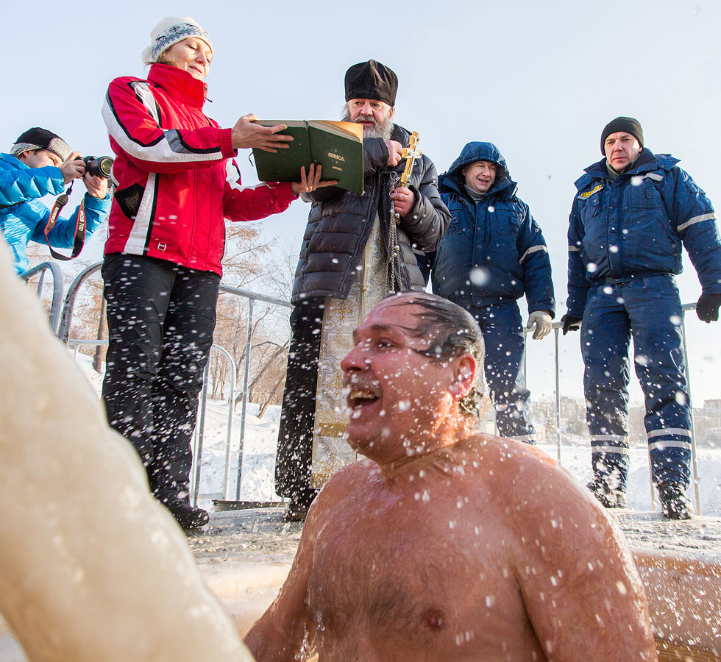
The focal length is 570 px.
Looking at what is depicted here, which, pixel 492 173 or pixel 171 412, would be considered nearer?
pixel 171 412

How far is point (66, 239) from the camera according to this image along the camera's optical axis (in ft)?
13.2

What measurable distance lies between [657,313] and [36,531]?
14.4ft

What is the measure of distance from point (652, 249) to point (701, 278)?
39cm

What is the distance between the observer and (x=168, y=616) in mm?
300

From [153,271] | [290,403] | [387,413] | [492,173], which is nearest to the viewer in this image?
[387,413]

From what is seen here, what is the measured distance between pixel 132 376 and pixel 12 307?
2.52 meters

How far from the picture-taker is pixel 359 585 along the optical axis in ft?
4.37

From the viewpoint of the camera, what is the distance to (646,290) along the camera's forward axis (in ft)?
13.5

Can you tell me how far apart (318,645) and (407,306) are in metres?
0.92

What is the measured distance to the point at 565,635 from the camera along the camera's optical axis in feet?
3.67

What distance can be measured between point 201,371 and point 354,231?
4.05 ft

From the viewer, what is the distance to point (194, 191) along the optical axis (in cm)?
303

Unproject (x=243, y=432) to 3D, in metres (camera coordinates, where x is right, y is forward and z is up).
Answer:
(-1.07, 5.23, -0.93)

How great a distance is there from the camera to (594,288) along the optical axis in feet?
14.9

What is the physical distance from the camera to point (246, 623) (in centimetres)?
186

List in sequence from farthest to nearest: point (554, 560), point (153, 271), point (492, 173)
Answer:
point (492, 173) → point (153, 271) → point (554, 560)

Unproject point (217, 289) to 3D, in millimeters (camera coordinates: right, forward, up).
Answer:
(-781, 3127, 227)

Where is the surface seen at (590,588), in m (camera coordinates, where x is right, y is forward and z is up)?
(0.45, 1.12, -0.51)

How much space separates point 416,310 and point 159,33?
8.45 ft

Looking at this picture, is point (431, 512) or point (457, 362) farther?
point (457, 362)

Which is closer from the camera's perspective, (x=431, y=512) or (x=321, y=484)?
(x=431, y=512)

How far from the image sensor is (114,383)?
2613 mm
